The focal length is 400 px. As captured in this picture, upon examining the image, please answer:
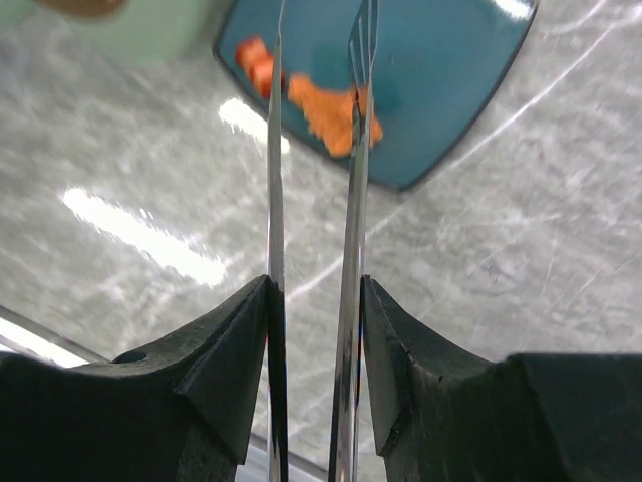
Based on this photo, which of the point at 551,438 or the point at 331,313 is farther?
the point at 331,313

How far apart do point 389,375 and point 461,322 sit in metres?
0.252

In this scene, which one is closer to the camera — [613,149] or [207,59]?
[207,59]

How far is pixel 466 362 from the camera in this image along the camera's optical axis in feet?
0.239

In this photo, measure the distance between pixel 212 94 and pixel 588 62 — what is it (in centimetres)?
29.1

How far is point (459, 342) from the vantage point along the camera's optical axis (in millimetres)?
311

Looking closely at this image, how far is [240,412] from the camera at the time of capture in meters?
0.105

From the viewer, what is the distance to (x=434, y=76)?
0.281 metres

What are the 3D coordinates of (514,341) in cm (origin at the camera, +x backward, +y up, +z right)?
(-31.3, -8.2, 14.8)

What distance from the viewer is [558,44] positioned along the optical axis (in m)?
0.303

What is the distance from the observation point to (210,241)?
29.6 cm

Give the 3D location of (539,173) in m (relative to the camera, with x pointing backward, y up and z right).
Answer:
(-0.307, 0.051, 0.165)

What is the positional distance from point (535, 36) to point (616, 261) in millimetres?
189

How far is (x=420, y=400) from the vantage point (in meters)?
0.052

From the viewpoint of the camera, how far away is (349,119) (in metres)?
0.255

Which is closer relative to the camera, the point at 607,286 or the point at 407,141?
the point at 407,141

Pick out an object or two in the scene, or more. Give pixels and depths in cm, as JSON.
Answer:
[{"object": "orange chunks", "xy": [327, 116], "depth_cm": 25.6}, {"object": "teal plate", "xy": [451, 90], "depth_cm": 28.1}]

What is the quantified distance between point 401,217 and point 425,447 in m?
0.251
